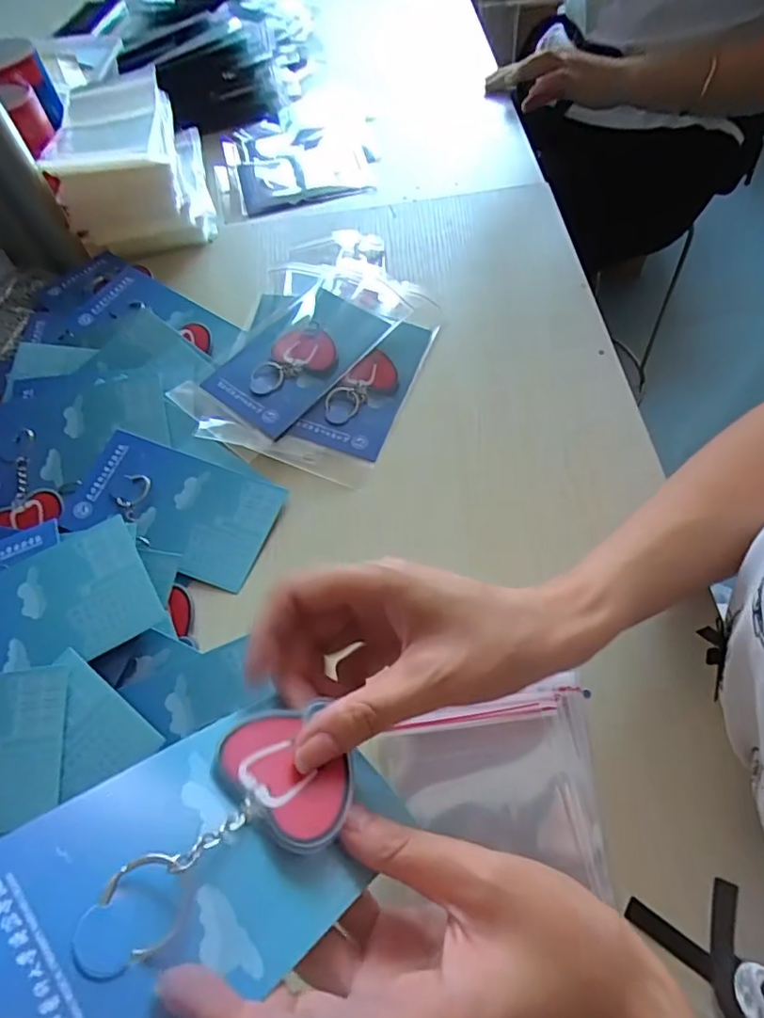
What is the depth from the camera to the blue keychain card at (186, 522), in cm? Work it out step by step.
Edge pixels: (87, 474), (265, 545)
True size across the view ~ 13.1 cm
Apparent size = sqrt((265 - 87)**2 + (545 - 474)**2) = 192 px
Focal length ~ 590 px
Depth = focal length * true size / apparent size = 590 * 13.1 / 192 = 40.3 cm
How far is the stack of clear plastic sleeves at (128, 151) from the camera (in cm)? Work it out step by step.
Edge pixels: (101, 83), (155, 252)
True size across the view ~ 18.6 cm
Apparent size = sqrt((155 - 101)**2 + (252 - 83)**2) = 177 px
Depth = focal length * true size / apparent size = 590 * 18.6 / 177 = 62.0 cm
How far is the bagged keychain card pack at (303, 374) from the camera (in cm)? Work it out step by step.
Edge pixels: (377, 237), (203, 438)
True size across the view ~ 21.6 cm
Apparent size = sqrt((377 - 203)**2 + (438 - 237)**2) = 266 px
Depth = focal length * true size / apparent size = 590 * 21.6 / 266 = 47.9 cm
